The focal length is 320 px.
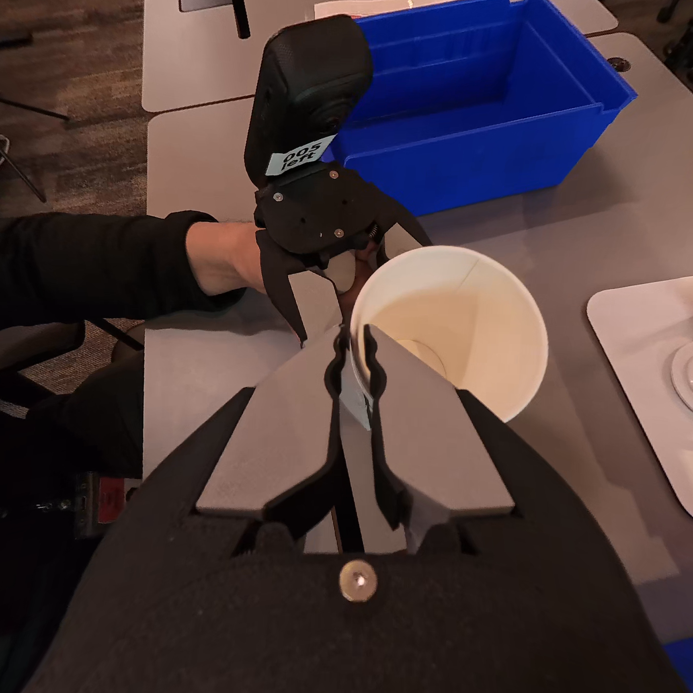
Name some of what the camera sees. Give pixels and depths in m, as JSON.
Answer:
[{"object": "empty blue bin", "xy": [472, 160], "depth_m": 0.324}, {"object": "grey table", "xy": [597, 243], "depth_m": 0.360}]

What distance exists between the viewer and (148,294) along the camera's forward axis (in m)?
0.32

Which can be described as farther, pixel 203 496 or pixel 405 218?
pixel 405 218

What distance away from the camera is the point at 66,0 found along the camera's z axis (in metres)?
2.30

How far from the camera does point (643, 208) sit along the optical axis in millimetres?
376

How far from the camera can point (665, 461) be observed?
0.26 meters

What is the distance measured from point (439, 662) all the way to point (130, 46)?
2.97 meters

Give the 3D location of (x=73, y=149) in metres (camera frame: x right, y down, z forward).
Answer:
(-1.330, -0.958, 1.671)

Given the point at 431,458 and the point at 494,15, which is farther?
the point at 494,15

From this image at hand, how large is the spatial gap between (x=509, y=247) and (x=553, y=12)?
0.26 m

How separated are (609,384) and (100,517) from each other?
573mm

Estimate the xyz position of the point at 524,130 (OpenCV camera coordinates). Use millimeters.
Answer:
(165, -199, 302)

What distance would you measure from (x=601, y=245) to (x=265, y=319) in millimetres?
383

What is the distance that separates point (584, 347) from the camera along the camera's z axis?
312 mm

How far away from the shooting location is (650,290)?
0.33 m

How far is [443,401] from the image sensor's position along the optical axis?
89 millimetres

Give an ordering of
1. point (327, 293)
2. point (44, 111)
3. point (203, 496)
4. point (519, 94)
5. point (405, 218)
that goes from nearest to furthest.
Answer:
point (203, 496) → point (327, 293) → point (405, 218) → point (519, 94) → point (44, 111)

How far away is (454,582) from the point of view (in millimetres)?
48
